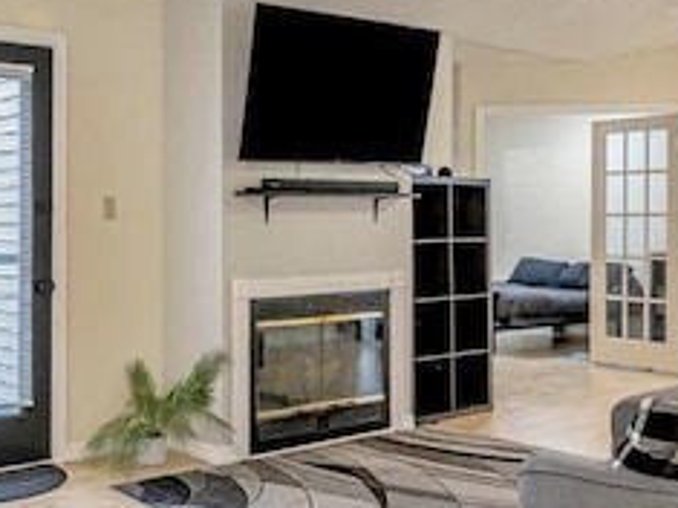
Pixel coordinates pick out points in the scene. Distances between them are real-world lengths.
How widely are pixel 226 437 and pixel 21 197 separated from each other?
1576 mm

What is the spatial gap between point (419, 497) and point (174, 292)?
172cm

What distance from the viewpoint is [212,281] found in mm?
5086

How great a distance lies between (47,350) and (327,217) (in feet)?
5.50

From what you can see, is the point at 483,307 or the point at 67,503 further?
the point at 483,307

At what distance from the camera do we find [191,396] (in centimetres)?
502

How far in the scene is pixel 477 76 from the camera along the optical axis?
8.34m

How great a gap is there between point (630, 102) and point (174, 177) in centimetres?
430

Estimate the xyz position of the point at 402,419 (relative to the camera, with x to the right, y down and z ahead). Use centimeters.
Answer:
(35, 97, 601)

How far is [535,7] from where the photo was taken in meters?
6.76

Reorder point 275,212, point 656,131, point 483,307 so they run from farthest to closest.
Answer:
1. point 656,131
2. point 483,307
3. point 275,212

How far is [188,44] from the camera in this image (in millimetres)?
5199

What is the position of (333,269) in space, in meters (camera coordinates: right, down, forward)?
(-0.05, 0.09, 5.61)

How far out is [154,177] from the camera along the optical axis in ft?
17.5

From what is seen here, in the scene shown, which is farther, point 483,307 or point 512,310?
point 512,310

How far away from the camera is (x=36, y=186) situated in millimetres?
4824

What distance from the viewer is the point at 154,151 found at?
5.35 m

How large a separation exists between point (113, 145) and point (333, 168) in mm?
1218

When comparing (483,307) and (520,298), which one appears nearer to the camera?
(483,307)

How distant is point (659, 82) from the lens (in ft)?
27.0

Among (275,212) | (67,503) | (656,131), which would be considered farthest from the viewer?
(656,131)

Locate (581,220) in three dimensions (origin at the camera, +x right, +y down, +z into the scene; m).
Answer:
(2.59, -0.35, 11.57)

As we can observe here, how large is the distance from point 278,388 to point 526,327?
16.2 ft
